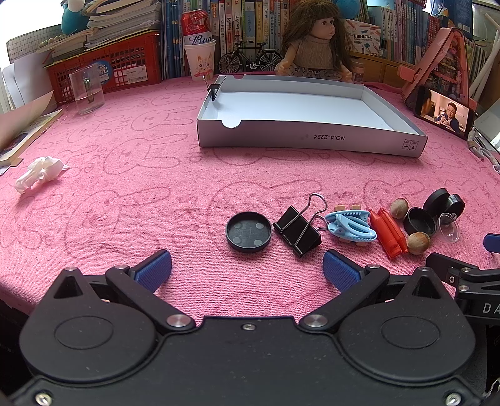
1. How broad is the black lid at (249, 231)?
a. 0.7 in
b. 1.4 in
b. 1.4 in
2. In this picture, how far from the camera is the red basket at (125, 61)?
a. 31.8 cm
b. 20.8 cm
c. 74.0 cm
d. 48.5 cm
d. 48.5 cm
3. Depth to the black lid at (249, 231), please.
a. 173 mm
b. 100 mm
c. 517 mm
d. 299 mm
a. 173 mm
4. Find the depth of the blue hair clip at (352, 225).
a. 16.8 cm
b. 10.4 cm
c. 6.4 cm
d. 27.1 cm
a. 16.8 cm
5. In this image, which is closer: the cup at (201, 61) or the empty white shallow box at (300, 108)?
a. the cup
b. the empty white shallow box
b. the empty white shallow box
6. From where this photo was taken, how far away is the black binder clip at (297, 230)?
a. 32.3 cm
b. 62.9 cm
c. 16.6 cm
c. 16.6 cm
